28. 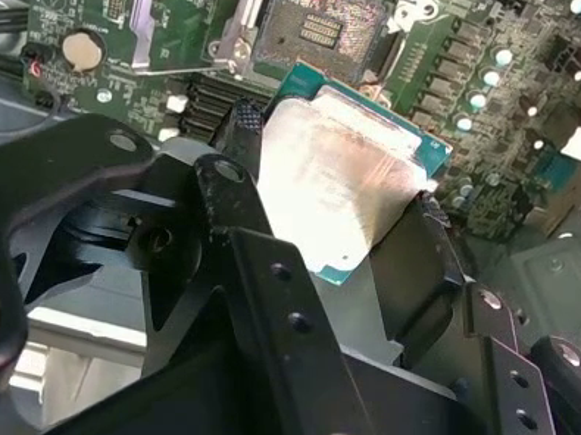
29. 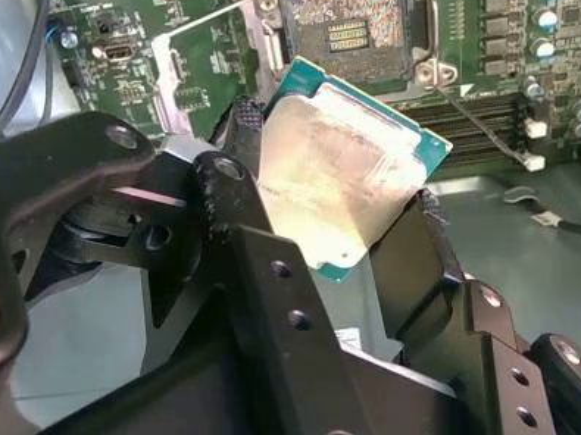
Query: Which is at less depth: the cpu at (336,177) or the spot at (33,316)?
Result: cpu at (336,177)
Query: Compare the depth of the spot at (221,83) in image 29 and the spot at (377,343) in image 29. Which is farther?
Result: spot at (221,83) in image 29
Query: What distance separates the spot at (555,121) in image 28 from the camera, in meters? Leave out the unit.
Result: 0.316
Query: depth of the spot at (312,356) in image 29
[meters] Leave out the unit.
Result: 0.074
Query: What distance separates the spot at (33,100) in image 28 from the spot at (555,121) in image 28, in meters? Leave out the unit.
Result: 0.287
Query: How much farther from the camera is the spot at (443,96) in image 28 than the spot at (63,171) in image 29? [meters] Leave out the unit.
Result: 0.226
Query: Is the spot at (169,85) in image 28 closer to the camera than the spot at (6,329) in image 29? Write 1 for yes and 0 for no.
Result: 0
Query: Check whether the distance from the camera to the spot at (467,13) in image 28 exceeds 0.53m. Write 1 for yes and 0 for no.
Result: 0
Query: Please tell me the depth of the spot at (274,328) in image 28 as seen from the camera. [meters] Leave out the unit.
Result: 0.075
